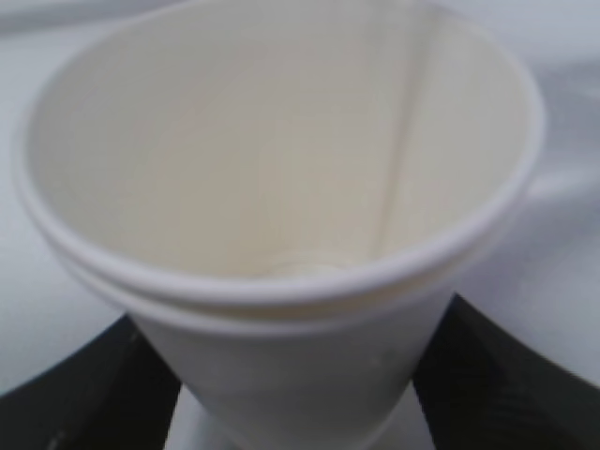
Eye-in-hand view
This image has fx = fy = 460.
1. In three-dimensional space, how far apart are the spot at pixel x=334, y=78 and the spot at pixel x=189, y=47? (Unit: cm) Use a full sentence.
The 3D distance between the spot at pixel x=334, y=78 and the spot at pixel x=189, y=47 comes to 3.1 cm.
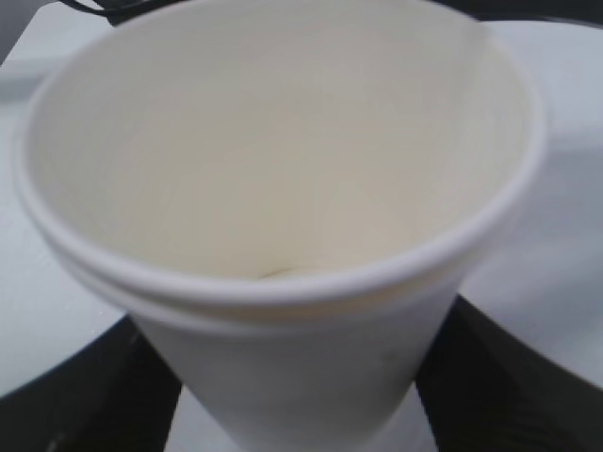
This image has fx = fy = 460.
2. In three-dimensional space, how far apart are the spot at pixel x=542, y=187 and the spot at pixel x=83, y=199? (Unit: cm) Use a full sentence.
The 3D distance between the spot at pixel x=542, y=187 and the spot at pixel x=83, y=199 comes to 24.1 cm.
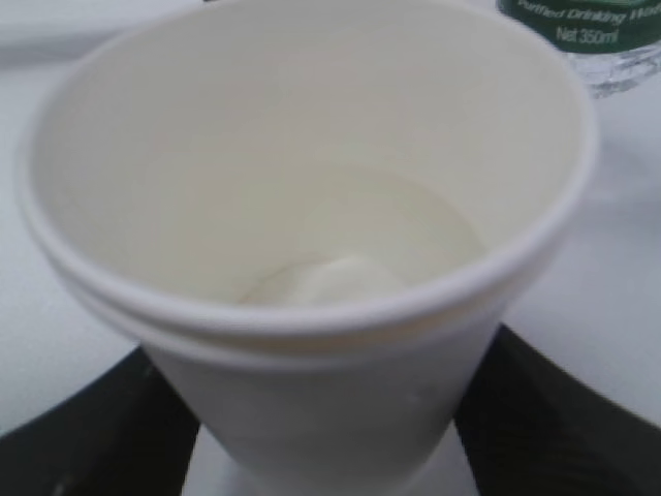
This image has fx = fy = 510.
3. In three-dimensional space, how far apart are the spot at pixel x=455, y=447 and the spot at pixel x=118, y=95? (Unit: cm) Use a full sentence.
The 3D distance between the spot at pixel x=455, y=447 and the spot at pixel x=118, y=95 comes to 12.0 cm.
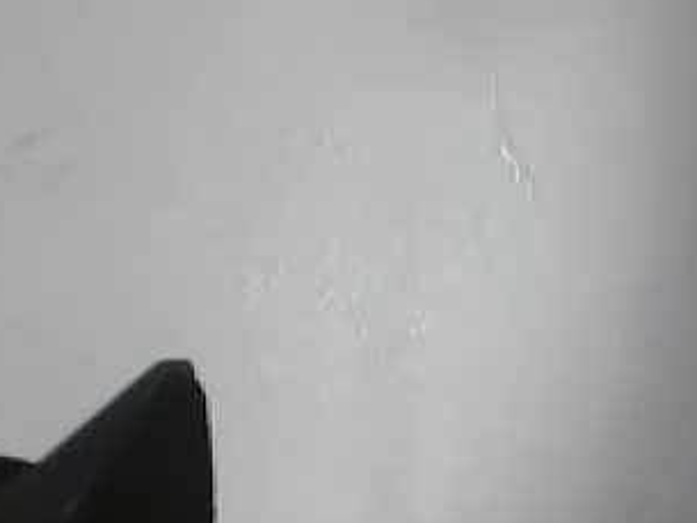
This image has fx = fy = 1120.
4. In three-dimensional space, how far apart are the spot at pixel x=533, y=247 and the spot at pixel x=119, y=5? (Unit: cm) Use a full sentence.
The 3D distance between the spot at pixel x=533, y=247 and the spot at pixel x=119, y=5 comes to 12.1 cm.
